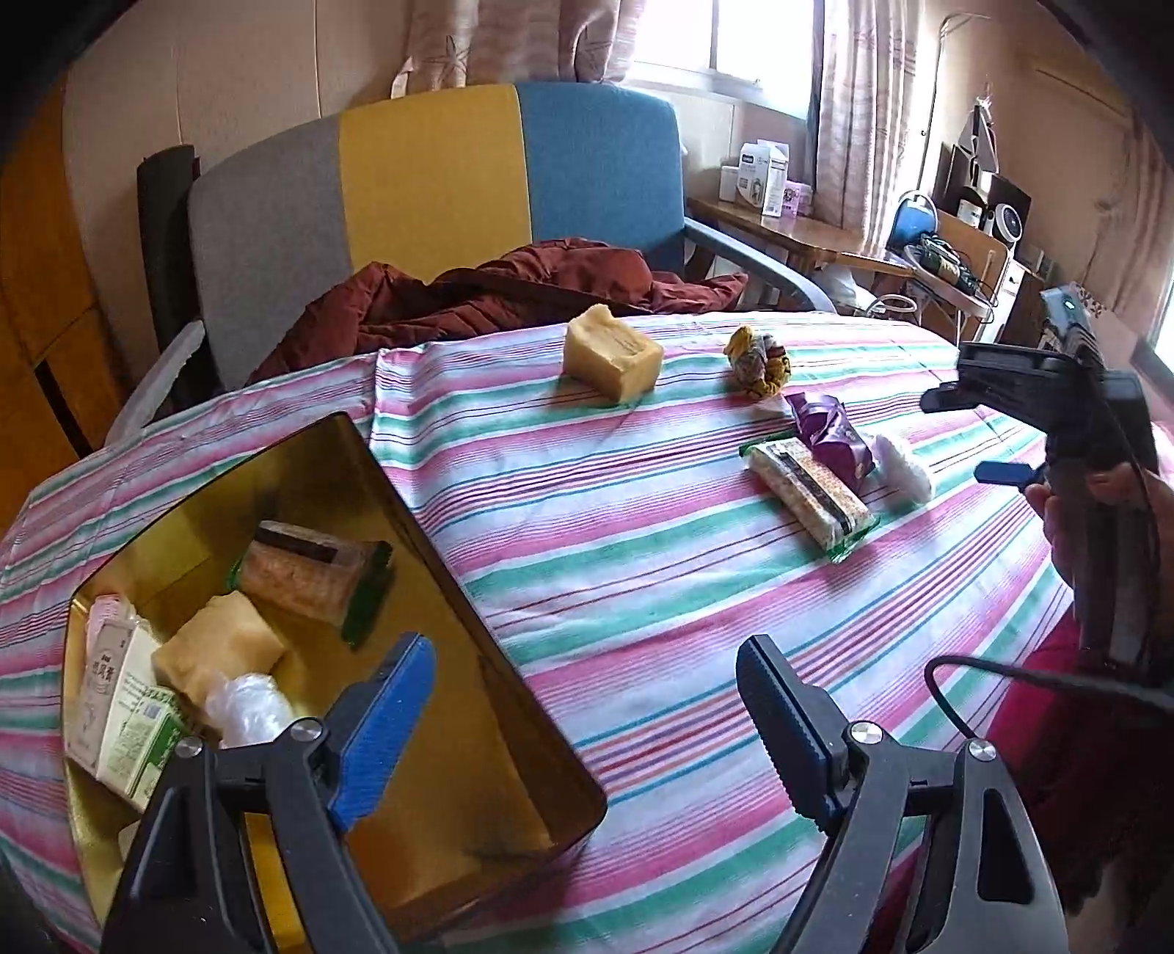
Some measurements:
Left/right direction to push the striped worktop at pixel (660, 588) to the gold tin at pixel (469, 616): left.
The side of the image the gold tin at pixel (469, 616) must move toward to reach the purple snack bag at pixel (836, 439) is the right.
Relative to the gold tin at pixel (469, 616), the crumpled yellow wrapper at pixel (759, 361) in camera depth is farther.
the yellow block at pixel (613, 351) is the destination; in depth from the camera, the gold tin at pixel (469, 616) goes farther
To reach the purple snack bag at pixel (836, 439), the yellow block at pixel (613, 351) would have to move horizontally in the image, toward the right.
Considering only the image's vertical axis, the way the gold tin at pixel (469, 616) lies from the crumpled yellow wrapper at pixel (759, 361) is down.
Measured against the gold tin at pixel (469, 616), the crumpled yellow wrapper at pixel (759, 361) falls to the right in the image.
